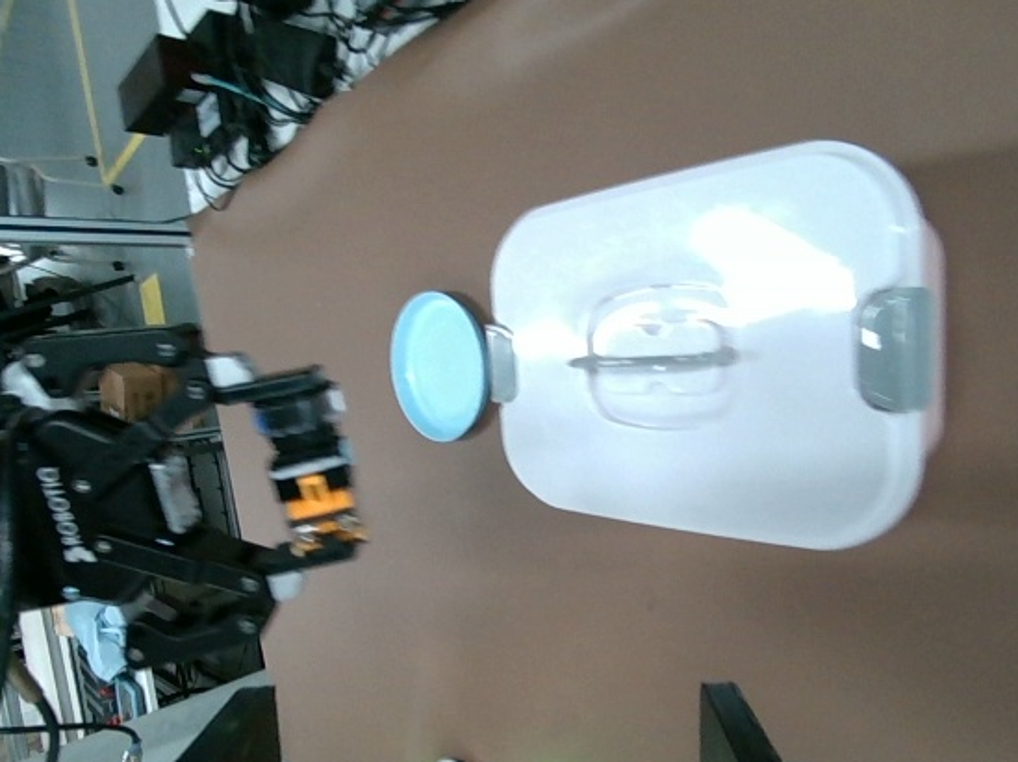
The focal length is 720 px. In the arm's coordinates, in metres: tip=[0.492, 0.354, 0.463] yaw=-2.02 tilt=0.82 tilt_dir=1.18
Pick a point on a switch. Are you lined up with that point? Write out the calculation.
Switch: pixel (318, 486)
Where the gripper would land if lowered straight down: (1016, 441)
Gap right in the picture ≈ -0.190 m
Gap up in the picture ≈ 0.009 m, after correcting for the viewing angle (in raw pixels, the point is below the landing spot)
Picture right, in the arm's axes = (cos(yaw), sin(yaw)) = (cos(-2.02), sin(-2.02)) = (-0.434, -0.901)
Picture up, in the arm's axes = (-sin(yaw), cos(yaw)) = (0.901, -0.434)
Move = gap right × picture right + gap up × picture up = -0.190 × (-0.434, -0.901) + 0.009 × (0.901, -0.434) = (0.091, 0.167) m
New position = tip + move = (0.492, 0.354) + (0.091, 0.167) = (0.583, 0.521) m
Distance to move = √(0.091² + 0.167²) = 0.190 m
Lined up (within 0.02 m)? 0.190 ≥ 0.02, so no
